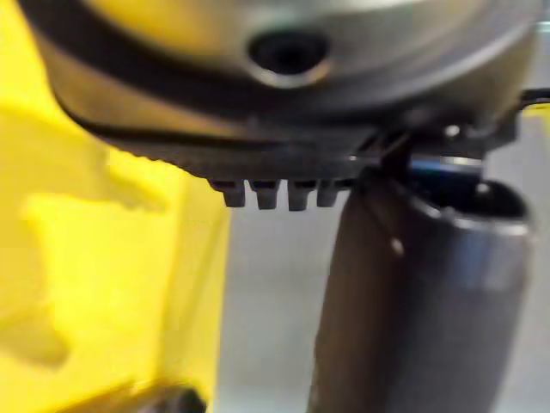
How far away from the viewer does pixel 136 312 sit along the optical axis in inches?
10.52

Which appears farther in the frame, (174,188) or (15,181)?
(174,188)

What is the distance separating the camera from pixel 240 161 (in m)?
0.069

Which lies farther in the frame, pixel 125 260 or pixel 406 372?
pixel 125 260

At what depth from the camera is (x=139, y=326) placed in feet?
0.896

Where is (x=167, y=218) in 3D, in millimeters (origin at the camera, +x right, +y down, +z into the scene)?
(-147, -2, 320)

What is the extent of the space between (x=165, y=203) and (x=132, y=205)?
54mm

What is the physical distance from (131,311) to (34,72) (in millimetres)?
214

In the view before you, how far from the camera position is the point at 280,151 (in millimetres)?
59

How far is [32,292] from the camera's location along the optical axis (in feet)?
0.557

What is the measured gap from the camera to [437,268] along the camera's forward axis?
44 mm

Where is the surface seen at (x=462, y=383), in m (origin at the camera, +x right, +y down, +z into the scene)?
(0.035, 0.032, 0.050)

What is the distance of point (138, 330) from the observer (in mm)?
271

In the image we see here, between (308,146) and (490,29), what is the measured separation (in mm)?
34

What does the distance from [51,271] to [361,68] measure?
0.776 ft

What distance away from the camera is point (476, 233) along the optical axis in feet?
0.136

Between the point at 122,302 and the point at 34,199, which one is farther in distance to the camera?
the point at 122,302

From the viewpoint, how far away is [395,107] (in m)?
0.046

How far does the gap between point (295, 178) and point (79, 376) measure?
245 millimetres

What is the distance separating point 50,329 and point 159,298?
0.413 feet

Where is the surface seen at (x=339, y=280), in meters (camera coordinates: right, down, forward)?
(0.014, 0.016, 0.067)

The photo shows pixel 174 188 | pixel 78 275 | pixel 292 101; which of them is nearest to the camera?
pixel 292 101

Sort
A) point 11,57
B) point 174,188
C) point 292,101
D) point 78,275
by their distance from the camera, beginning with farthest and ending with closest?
1. point 174,188
2. point 78,275
3. point 11,57
4. point 292,101
